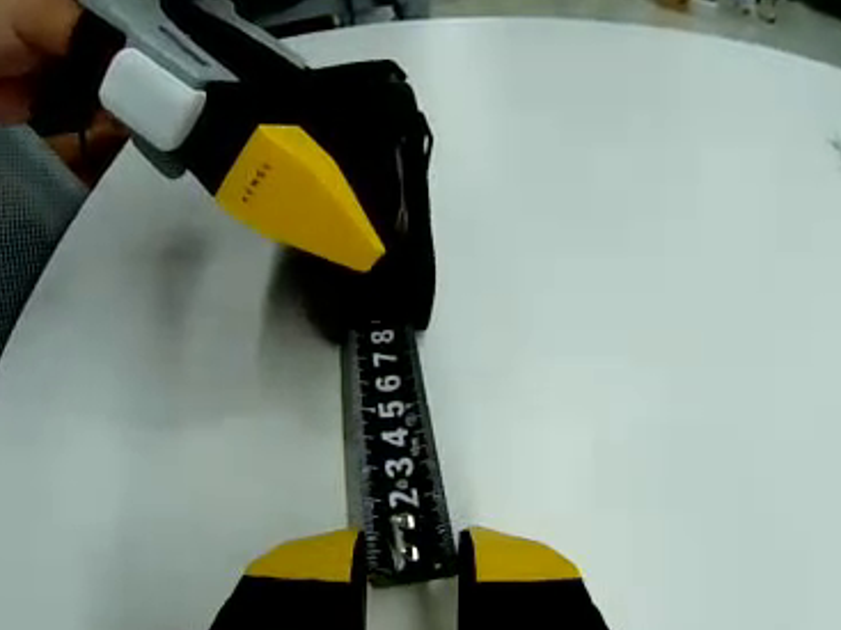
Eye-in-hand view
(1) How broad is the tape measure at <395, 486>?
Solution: 2.4 centimetres.
